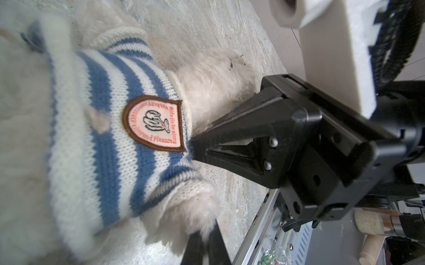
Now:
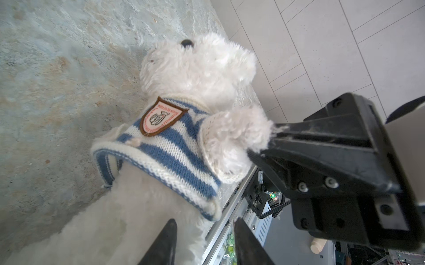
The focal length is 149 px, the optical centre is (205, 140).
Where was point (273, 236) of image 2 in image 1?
[314, 252]
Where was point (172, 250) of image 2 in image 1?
on the gripper
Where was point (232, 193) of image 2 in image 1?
[261, 203]
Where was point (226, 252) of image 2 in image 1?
out of view
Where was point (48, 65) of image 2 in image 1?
out of view
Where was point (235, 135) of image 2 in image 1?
moved
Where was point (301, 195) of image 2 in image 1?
moved
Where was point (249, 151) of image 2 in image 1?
moved
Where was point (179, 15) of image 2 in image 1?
out of view
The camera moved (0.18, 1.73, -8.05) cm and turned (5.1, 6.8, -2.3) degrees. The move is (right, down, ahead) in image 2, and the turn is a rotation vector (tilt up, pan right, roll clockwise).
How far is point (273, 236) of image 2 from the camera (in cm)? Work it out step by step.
Same point in image 1: (314, 252)
Lens distortion: small, but non-square pixels can throw off triangulation
Estimated depth ~ 39.0 cm
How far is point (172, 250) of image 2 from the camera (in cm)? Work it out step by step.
Same point in image 1: it moves with the camera, so can't triangulate
Estimated depth ~ 7.6 cm
